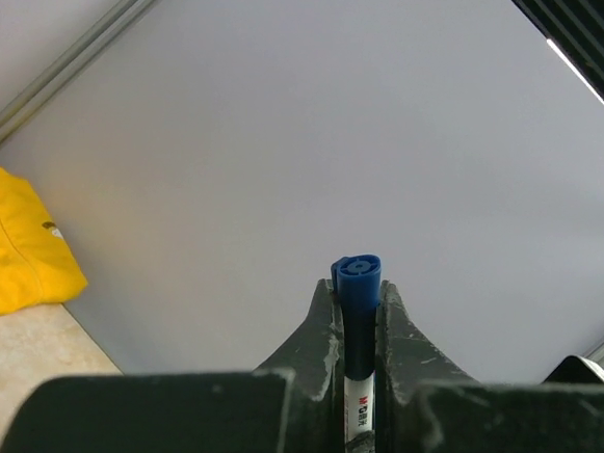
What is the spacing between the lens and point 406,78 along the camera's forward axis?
0.774 metres

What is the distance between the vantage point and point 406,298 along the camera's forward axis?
78.3cm

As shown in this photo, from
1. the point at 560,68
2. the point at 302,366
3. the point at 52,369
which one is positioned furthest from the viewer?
the point at 560,68

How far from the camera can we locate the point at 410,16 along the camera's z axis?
2.527 ft

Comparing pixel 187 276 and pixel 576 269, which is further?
pixel 187 276

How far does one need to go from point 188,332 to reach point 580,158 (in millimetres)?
768

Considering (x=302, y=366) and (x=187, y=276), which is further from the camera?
(x=187, y=276)

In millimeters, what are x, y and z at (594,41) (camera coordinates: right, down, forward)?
(1600, -1024, 2267)

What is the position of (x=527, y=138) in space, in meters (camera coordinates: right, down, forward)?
(0.393, -0.154, 0.738)

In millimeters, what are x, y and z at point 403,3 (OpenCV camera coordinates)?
(179, -391, 772)

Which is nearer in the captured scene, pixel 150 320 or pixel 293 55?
pixel 293 55

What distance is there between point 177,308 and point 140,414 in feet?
2.825

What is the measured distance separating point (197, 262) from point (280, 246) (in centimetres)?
15.6

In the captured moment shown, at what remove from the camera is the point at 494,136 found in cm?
74.8

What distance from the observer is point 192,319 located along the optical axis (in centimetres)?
85.3

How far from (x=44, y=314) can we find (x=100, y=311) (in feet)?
0.375

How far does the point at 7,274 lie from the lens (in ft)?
2.319

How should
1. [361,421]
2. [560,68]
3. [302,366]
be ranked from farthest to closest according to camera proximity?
1. [560,68]
2. [361,421]
3. [302,366]

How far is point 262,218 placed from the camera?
828mm

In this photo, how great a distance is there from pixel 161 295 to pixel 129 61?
430 mm

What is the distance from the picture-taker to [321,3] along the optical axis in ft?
2.619

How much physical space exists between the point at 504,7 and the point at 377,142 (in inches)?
12.64

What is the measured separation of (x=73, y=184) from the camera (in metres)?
0.888
